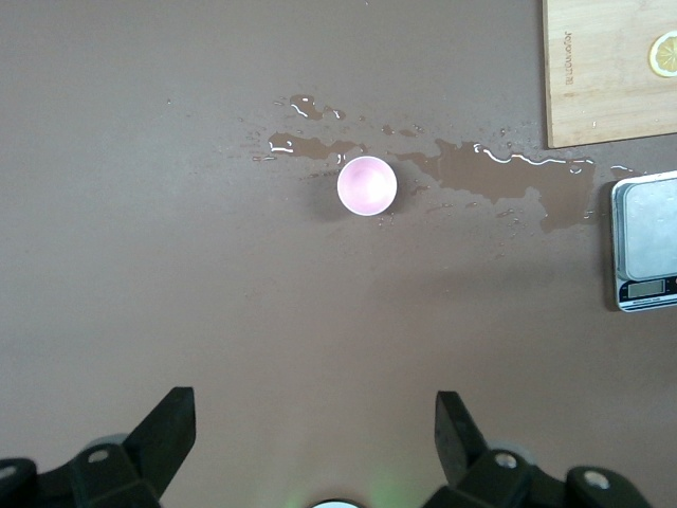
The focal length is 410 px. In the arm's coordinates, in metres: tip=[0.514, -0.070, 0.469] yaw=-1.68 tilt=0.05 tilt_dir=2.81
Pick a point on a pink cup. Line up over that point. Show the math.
Pink cup: at (367, 182)
Where the gripper would land: (338, 257)
Offset right in the picture ≈ 0.043 m
Offset up in the picture ≈ 0.110 m
Picture right, in the arm's axes = (cos(yaw), sin(yaw)) = (cos(-1.68), sin(-1.68)) = (-0.109, -0.994)
Picture up, in the arm's axes = (-sin(yaw), cos(yaw)) = (0.994, -0.109)
Move = offset right × picture right + offset up × picture up = 0.043 × (-0.109, -0.994) + 0.110 × (0.994, -0.109) = (0.105, -0.055) m
Target = tip + move = (0.514, -0.070) + (0.105, -0.055) = (0.619, -0.125) m
Distance to move = √(0.105² + (-0.055)²) = 0.119 m
Already lined up (within 0.02 m)? 0.119 ≥ 0.02, so no
